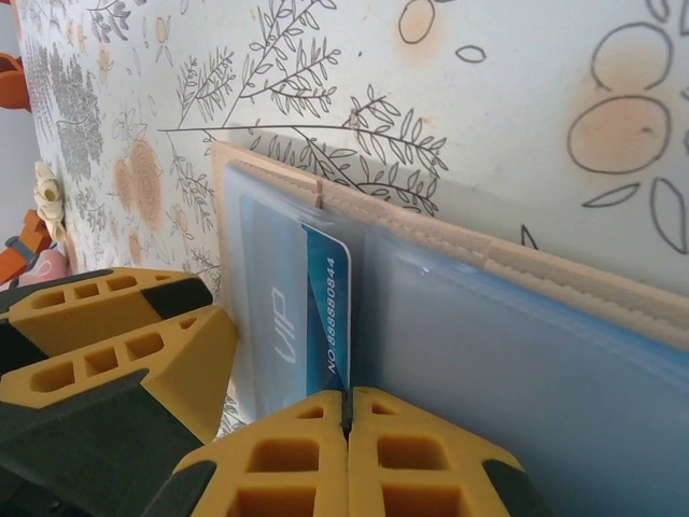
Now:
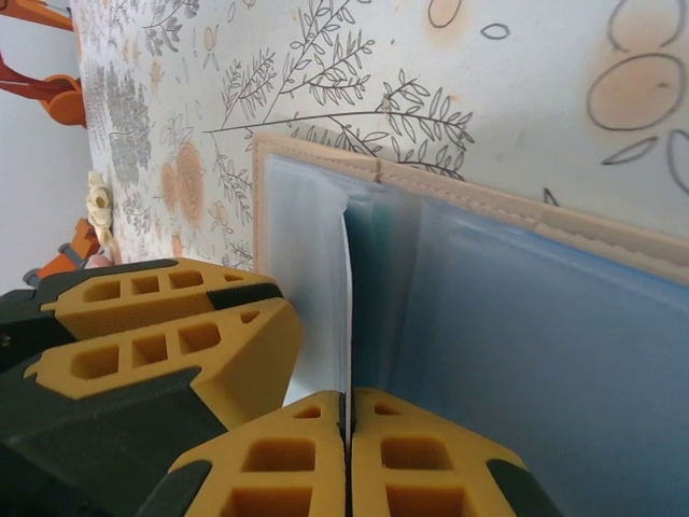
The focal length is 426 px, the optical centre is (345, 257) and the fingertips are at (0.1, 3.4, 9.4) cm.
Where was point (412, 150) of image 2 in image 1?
[382, 171]
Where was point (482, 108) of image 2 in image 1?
[457, 134]
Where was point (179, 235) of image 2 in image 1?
[136, 236]
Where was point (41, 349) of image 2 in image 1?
out of view
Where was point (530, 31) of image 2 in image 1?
[507, 58]
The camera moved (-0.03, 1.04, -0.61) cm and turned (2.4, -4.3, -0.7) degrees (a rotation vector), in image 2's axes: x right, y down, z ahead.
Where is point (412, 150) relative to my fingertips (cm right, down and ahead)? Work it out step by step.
In image 1: (382, 171)
Lens distortion: small
Corrected for the turn = (382, 171) rotated by (-2.4, 4.3, 0.7) degrees = (415, 189)
Disparity in y = 189 - 150 = 39 px
Pixels from centre = 189 - 257 = -68 px
Depth = (focal length * move down - pixels from centre * move ahead) / disparity = (426 * 1.04 - (-68) * (-0.61)) / 39 = (443.04 - 41.48) / 39 = 401.56 / 39 = 10.3 cm
Right of the camera = (x - centre x) * depth / focal length = (412 - 345) * 10.3 / 426 = 1.6 cm
Down from the camera = (y - centre y) * depth / focal length = (150 - 257) * 10.3 / 426 = -2.6 cm
Offset = (right, down, depth) - fingertips = (1.6, -2.6, 10.3) - (0.1, 3.4, 9.4) = (1.5, -6.0, 0.9) cm
Would closing now pinch that exact spot? no
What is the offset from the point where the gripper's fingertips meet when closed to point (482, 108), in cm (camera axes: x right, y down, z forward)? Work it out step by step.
In image 1: (457, 134)
Lens distortion: small
Corrected for the turn = (457, 134) rotated by (-2.4, 4.3, 0.7) degrees = (492, 152)
Disparity in y = 152 - 108 = 44 px
Pixels from centre = 152 - 257 = -105 px
Depth = (focal length * move down - pixels from centre * move ahead) / disparity = (426 * 1.04 - (-105) * (-0.61)) / 44 = (443.04 - 64.05) / 44 = 378.99 / 44 = 8.6 cm
Right of the camera = (x - centre x) * depth / focal length = (482 - 345) * 8.6 / 426 = 2.8 cm
Down from the camera = (y - centre y) * depth / focal length = (108 - 257) * 8.6 / 426 = -3.0 cm
Offset = (right, down, depth) - fingertips = (2.8, -3.0, 8.6) - (0.1, 3.4, 9.4) = (2.7, -6.4, -0.8) cm
Would closing now pinch that exact spot? no
